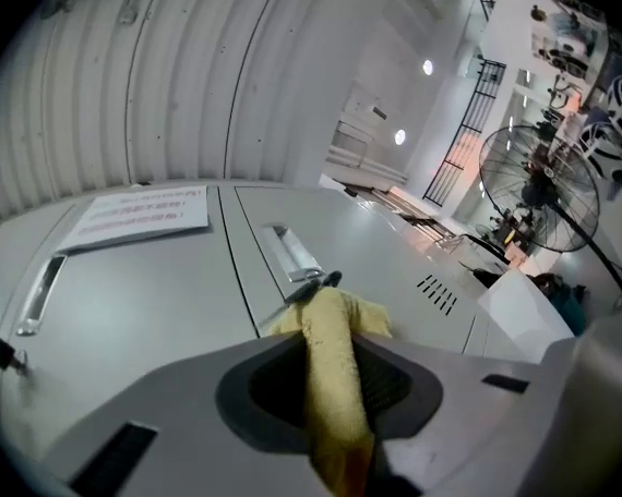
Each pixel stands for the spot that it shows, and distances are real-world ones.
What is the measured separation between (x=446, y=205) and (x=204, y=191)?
6477mm

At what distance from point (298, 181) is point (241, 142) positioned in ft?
1.740

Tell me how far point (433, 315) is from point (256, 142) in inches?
56.82

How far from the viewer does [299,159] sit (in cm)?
114.6

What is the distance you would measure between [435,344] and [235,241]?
246mm

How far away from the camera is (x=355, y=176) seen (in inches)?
169.61

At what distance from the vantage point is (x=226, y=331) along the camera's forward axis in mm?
104

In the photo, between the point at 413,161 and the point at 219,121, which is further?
the point at 413,161

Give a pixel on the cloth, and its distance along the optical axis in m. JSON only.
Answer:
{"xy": [333, 355], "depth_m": 0.073}

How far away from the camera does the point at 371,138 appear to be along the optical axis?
13.652 ft

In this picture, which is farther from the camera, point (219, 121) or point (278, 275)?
point (219, 121)

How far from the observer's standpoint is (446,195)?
14.489ft

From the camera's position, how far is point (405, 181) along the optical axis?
546.1cm

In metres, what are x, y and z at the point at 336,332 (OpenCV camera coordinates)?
(0.013, 0.046, 0.083)

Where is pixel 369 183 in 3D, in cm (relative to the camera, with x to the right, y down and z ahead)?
(177.2, -201.2, 469.8)

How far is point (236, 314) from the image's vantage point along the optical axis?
11.7 centimetres

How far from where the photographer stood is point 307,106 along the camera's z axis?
38.10 inches
